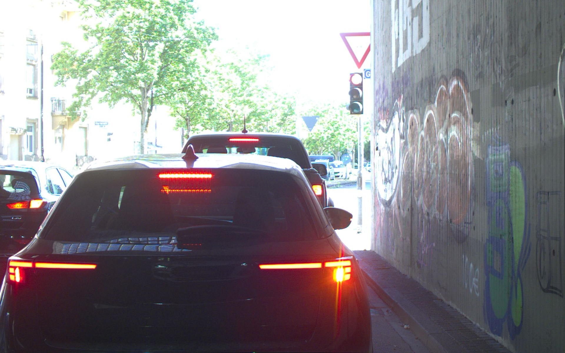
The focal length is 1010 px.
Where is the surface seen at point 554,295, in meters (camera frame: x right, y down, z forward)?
(1.77, 0.79, 6.52)

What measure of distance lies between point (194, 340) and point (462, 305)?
5590 mm

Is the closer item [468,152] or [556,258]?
[556,258]

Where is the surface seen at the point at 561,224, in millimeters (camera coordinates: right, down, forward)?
(1755, 317, 6291)

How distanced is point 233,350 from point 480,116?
4.93 metres

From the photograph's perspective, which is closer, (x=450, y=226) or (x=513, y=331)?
(x=513, y=331)

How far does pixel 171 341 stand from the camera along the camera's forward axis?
14.1 ft

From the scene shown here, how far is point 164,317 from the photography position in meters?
4.37

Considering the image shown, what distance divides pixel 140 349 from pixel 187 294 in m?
0.33

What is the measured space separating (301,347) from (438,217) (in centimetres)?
654

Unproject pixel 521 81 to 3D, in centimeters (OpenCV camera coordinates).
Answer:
(173, -65, 723)

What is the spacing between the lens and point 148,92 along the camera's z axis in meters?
59.9

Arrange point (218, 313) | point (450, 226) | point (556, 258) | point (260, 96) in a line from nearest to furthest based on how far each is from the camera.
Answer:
point (218, 313) → point (556, 258) → point (450, 226) → point (260, 96)

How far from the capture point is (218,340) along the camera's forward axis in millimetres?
4283

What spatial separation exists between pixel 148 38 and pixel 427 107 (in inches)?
1833

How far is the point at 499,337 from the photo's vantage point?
311 inches

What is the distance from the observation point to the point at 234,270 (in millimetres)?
4233

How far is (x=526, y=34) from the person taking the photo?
712cm

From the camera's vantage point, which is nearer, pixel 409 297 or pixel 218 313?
pixel 218 313

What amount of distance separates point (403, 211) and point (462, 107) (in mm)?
4016

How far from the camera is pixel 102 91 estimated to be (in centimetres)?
5723

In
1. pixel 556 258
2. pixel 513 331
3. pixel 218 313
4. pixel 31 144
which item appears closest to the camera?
pixel 218 313

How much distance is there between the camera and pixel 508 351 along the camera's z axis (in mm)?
7522
